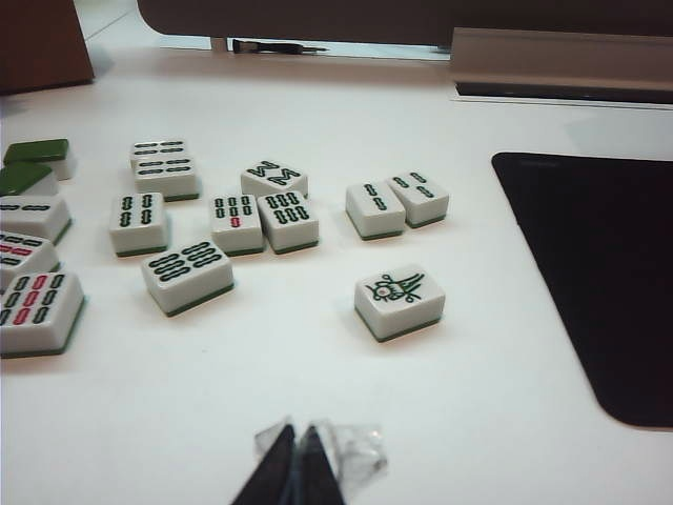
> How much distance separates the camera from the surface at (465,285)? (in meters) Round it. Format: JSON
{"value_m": 0.31}
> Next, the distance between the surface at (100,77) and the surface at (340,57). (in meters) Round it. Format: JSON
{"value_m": 0.31}
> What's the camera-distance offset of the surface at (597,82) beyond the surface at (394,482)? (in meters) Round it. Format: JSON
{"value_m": 0.44}
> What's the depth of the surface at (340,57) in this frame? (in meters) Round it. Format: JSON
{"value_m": 0.68}
